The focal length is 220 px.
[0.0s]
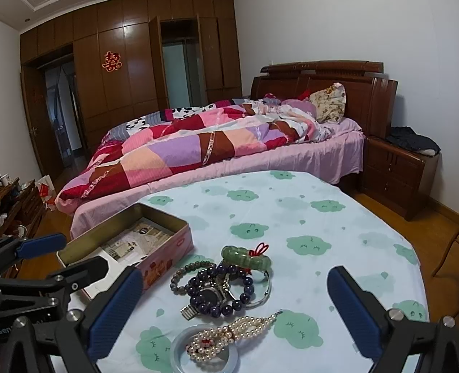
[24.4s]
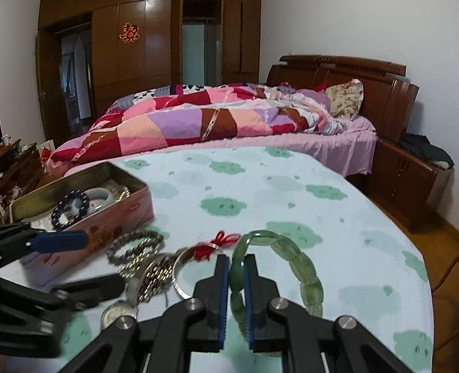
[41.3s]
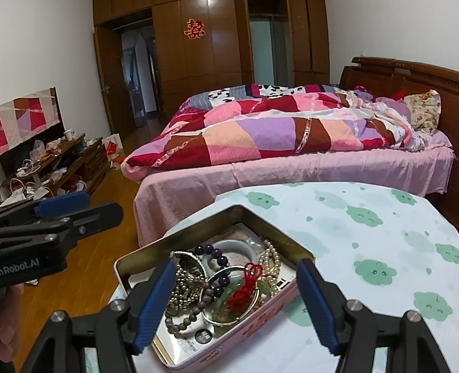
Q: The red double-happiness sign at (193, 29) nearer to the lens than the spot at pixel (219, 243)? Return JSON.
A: {"value": false}
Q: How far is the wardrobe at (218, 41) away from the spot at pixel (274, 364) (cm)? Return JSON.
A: {"value_cm": 345}
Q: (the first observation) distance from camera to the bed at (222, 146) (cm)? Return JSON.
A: {"value_cm": 115}
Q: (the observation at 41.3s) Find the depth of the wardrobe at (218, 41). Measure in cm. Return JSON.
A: {"value_cm": 274}
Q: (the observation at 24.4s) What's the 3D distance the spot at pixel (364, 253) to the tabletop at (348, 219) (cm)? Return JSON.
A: {"value_cm": 7}
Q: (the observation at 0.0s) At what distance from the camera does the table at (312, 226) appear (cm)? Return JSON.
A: {"value_cm": 37}
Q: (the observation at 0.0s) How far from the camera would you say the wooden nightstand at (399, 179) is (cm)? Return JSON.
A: {"value_cm": 119}
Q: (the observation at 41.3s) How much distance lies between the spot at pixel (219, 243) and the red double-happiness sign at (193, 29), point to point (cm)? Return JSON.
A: {"value_cm": 332}
